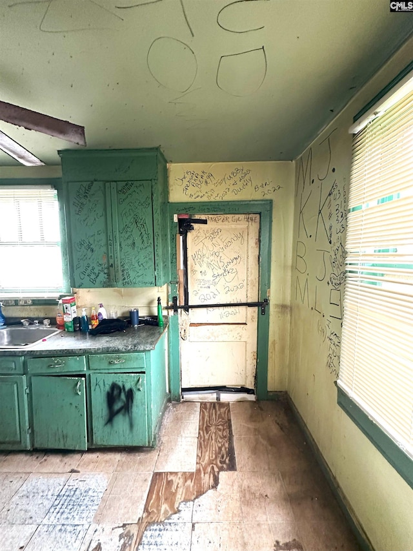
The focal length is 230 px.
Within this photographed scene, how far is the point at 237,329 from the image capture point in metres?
2.46

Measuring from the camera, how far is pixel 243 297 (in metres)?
2.44

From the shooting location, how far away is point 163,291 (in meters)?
2.41

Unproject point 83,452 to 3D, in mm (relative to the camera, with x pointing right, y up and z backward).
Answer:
(-988, -1422, -1867)

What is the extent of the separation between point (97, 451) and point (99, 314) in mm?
1108

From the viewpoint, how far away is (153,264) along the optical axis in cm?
210

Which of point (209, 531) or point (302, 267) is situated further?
point (302, 267)

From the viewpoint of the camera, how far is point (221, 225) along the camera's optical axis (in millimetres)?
2371

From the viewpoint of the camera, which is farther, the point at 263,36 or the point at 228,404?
the point at 228,404

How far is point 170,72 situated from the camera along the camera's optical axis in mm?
1147

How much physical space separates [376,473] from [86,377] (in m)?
1.89

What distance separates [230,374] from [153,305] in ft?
3.69

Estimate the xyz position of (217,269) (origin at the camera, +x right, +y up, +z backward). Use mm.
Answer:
(111, 60, -2412)

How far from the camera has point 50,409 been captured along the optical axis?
1804 mm

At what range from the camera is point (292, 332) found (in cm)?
238

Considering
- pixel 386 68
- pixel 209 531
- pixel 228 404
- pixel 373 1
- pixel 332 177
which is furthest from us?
pixel 228 404

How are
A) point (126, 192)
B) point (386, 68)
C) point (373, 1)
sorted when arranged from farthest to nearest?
point (126, 192) > point (386, 68) > point (373, 1)

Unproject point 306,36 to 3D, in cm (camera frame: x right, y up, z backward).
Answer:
(41, 98, -96)

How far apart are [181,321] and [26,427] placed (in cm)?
149

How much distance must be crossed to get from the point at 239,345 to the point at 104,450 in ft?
4.86

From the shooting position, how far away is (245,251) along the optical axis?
2.39 meters

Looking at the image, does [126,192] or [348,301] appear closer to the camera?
[348,301]

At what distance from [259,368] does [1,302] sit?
8.97ft
